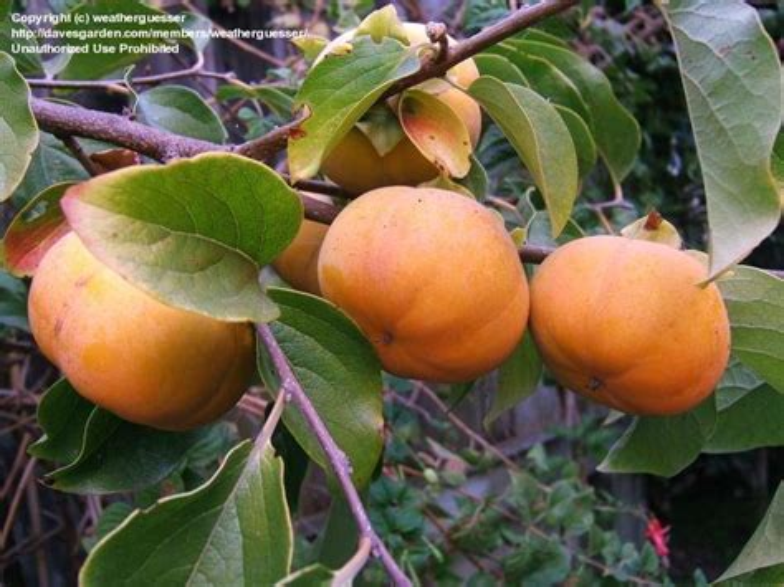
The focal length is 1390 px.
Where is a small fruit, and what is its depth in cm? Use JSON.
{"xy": [134, 344], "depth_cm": 44.1}
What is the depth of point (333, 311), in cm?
47.6
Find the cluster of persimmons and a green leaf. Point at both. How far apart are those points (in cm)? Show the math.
Cluster of persimmons: pixel (402, 298), depth ≈ 46.1 cm
Green leaf: pixel (191, 230), depth ≈ 43.1 cm
Offset in the image plane ≈ 6.9 cm
Depth offset = 46.1 − 43.1 = 3.0 cm
Distance = √(offset in the image plane² + depth offset²) = √(6.9² + 3.0²) = 7.5 cm
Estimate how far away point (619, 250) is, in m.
0.487
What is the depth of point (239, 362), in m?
0.472
